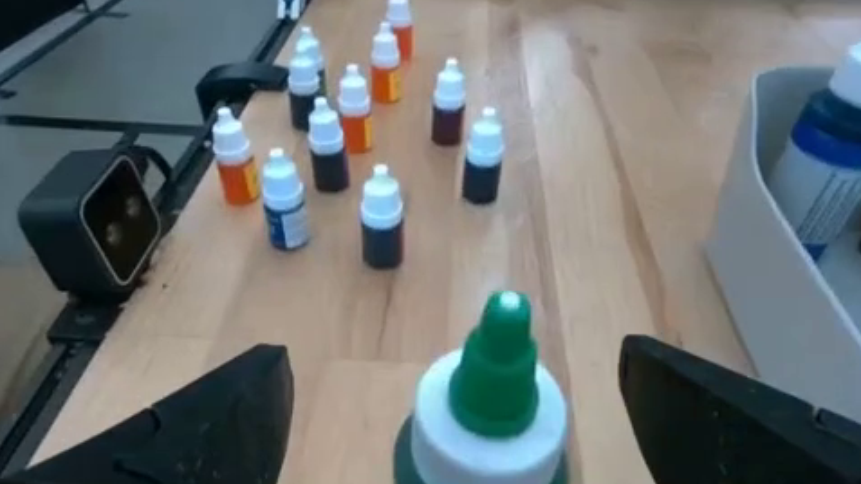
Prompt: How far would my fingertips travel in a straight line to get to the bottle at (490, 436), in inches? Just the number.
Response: 0.7

